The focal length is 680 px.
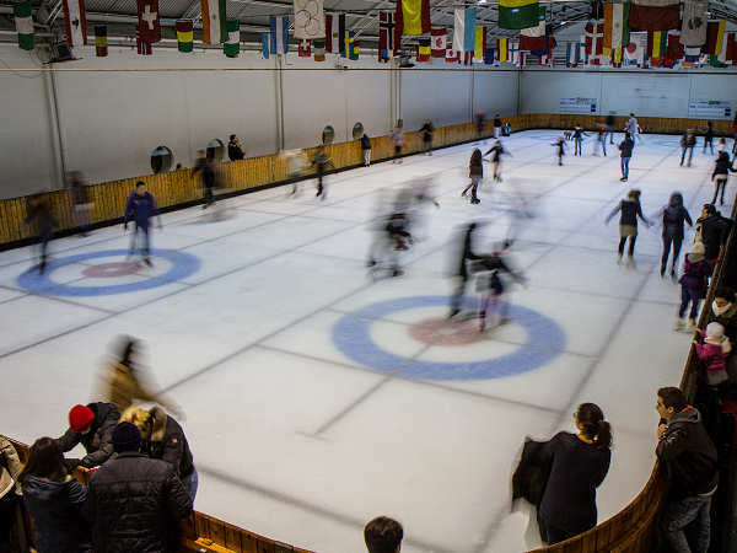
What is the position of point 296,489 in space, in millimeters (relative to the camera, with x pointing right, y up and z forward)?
(-668, -1982, 6359)

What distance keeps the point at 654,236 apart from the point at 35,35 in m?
15.1

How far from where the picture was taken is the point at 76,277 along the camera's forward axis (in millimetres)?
13094

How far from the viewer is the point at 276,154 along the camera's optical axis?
24.7m

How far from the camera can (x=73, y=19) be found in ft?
46.3

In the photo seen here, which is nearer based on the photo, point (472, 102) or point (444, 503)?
point (444, 503)

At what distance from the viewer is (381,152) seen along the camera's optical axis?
29328 millimetres

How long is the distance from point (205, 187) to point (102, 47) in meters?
4.27

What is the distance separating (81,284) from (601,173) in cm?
1947

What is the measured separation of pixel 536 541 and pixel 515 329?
515cm

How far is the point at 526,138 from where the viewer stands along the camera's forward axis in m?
39.7

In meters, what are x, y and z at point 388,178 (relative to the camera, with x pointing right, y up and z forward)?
(0.72, 3.48, 24.39)

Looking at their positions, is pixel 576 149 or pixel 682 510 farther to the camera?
pixel 576 149

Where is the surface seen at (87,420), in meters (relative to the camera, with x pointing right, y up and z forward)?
(-2.05, -1.06, 5.00)

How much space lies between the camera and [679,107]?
138ft

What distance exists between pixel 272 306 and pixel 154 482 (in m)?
7.53

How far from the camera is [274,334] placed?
10.1 metres

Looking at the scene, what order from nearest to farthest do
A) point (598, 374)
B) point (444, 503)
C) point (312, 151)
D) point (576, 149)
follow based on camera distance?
point (444, 503) → point (598, 374) → point (312, 151) → point (576, 149)

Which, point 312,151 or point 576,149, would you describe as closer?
point 312,151

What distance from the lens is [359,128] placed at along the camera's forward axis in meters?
30.3

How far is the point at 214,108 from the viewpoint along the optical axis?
22.4 metres

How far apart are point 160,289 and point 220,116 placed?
11.9 meters

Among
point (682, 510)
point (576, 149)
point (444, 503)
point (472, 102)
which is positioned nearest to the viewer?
point (682, 510)
